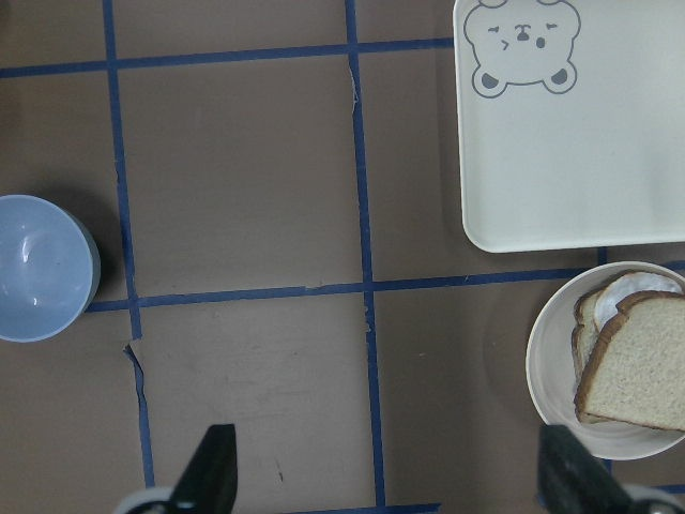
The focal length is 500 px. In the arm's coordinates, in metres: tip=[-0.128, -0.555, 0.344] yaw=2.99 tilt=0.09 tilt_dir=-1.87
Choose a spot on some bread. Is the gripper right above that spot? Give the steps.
Bread: at (632, 382)
Where the gripper would land: (356, 308)
Offset right in the picture ≈ 0.265 m
Offset up in the picture ≈ -0.074 m
Picture right, in the arm's axes = (cos(yaw), sin(yaw)) = (cos(2.99), sin(2.99)) = (-0.989, 0.151)
Picture up, in the arm's axes = (-sin(yaw), cos(yaw)) = (-0.151, -0.989)
Move = offset right · picture right + offset up · picture up = 0.265 · (-0.989, 0.151) + (-0.074) · (-0.151, -0.989) = (-0.251, 0.113) m
Target = tip + move = (-0.128, -0.555) + (-0.251, 0.113) = (-0.379, -0.442) m
Length of the move = √((-0.251)² + 0.113²) = 0.275 m
Lined up (within 0.02 m)? 0.275 ≥ 0.02, so no
